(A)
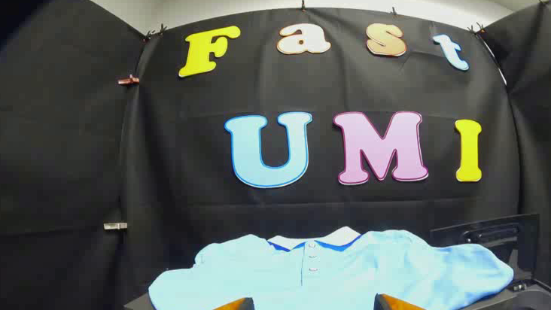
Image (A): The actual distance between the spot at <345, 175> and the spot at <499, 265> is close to 72.1 centimetres.
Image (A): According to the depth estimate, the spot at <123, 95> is 94.5 centimetres from the camera.
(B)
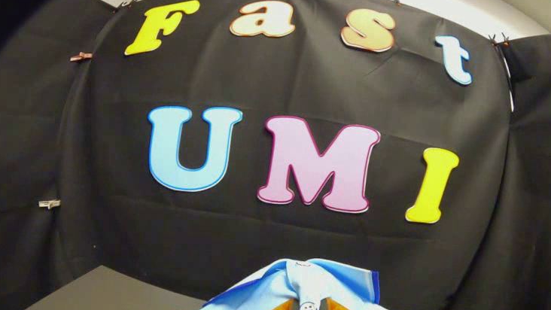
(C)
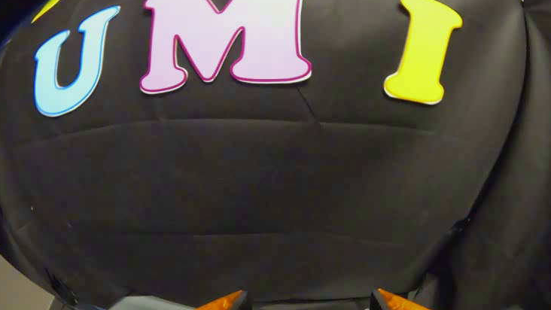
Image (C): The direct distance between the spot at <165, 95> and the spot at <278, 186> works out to 35.4 centimetres.
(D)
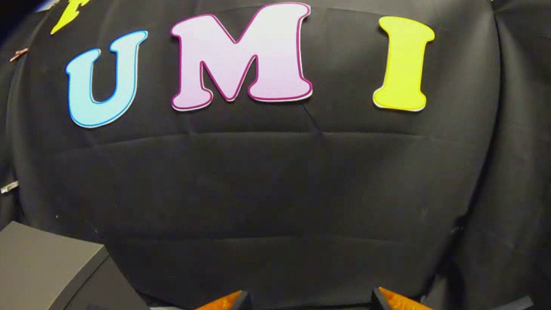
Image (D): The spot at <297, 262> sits 62.6 centimetres from the camera.
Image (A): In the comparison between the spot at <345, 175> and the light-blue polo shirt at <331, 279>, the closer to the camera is the light-blue polo shirt at <331, 279>.
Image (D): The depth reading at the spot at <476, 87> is 45.1 centimetres.
